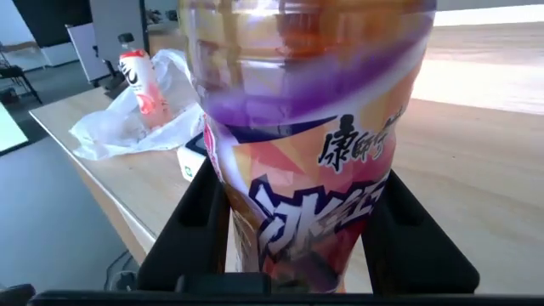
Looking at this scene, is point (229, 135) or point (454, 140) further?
point (454, 140)

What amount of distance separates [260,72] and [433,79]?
1.777 ft

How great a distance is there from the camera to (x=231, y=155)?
0.077 m

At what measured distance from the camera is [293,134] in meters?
0.067

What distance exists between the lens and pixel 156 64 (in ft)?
2.234

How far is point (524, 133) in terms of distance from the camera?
1.300ft

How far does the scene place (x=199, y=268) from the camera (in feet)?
0.227

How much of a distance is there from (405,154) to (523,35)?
0.227 meters

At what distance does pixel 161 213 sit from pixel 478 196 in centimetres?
42.0

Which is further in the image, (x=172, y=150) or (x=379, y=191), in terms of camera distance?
(x=172, y=150)

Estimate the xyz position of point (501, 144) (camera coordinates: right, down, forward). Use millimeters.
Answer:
(333, -13, 389)

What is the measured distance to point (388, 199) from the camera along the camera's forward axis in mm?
91

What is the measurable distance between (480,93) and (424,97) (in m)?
0.089

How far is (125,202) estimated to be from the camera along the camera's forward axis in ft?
1.500

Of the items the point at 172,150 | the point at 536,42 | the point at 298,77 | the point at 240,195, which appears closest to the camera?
the point at 298,77

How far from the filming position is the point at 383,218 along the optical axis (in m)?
0.083

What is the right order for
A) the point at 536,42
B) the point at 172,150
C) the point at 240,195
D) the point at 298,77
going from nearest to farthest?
1. the point at 298,77
2. the point at 240,195
3. the point at 536,42
4. the point at 172,150

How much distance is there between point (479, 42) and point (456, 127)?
133 mm

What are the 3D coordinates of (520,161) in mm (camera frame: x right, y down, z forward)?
(329, 10, 356)

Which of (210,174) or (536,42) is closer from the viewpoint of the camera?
(210,174)

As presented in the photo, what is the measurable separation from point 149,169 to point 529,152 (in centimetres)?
60.1

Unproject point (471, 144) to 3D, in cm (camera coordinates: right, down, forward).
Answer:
(29.7, -1.2, 40.1)

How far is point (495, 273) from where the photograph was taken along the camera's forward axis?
24.9 cm
